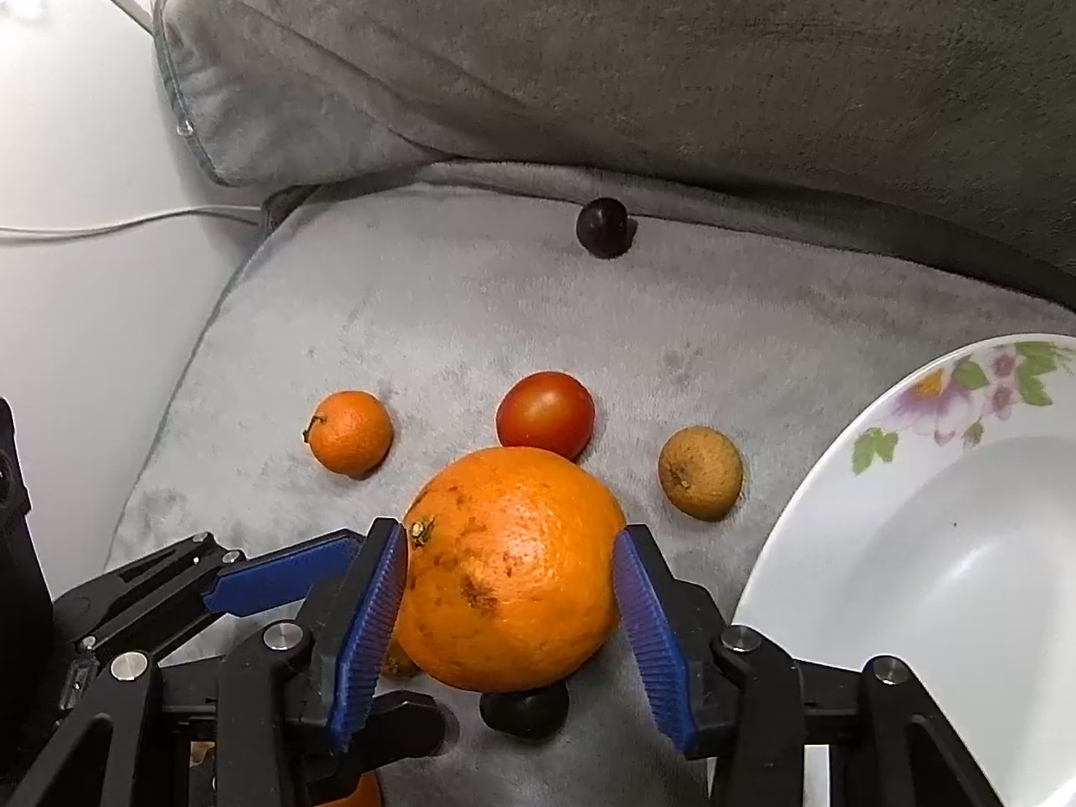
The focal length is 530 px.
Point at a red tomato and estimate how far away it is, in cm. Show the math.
Position in the image: (550, 410)
Edge pixels: (501, 402), (593, 421)
Apparent size = √((593 - 501)² + (421 - 402)²) = 94 px
Actual size ≈ 3.1 cm
Distance from the camera = focal length · actual size / apparent size = 530 · 3.1 / 94 = 17.5 cm
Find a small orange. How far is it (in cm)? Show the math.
Position in the image: (349, 433)
Edge pixels: (329, 470), (371, 394)
Apparent size = √((371 - 329)² + (470 - 394)²) = 87 px
Actual size ≈ 3.7 cm
Distance from the camera = focal length · actual size / apparent size = 530 · 3.7 / 87 = 22.5 cm
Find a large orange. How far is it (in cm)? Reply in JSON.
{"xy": [507, 605], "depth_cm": 11.8}
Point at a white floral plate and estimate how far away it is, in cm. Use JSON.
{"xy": [934, 523], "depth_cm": 10.7}
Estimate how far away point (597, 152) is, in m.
0.20
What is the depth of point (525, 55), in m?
0.16
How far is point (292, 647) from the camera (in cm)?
7.1
